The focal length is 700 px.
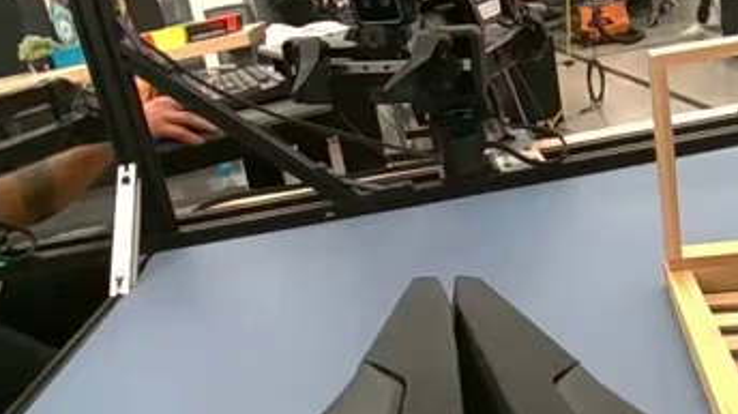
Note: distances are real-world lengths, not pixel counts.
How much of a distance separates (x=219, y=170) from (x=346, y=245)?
1.358 feet

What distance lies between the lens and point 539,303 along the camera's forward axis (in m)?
0.537

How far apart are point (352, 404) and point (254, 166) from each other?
96.0 cm

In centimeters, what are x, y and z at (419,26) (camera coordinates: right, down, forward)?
(4.5, -16.1, 61.4)

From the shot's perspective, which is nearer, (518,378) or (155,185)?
(518,378)

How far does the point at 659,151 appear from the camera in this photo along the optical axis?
462mm

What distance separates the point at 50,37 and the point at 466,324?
155.10 inches

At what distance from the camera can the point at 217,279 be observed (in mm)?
725

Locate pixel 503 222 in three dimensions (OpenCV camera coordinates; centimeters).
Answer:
(13.9, 1.5, 71.9)

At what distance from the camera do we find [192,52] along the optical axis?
2773mm

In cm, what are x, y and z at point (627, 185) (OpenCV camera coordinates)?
(28.0, -2.4, 74.6)

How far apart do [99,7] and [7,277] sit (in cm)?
36.8

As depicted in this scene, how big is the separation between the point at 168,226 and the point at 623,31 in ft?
15.825

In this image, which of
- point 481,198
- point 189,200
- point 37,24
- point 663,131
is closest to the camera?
point 663,131

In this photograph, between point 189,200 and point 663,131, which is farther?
point 189,200

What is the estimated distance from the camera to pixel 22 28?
3524 millimetres

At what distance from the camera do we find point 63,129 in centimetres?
94.2

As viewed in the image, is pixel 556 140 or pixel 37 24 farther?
pixel 37 24

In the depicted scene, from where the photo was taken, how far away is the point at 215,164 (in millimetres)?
1051

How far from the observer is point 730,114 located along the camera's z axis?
0.865 m

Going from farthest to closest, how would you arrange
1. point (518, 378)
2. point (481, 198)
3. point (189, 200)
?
point (189, 200) → point (481, 198) → point (518, 378)

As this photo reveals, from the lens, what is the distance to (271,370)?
52.6 centimetres

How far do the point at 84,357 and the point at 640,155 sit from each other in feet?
2.078
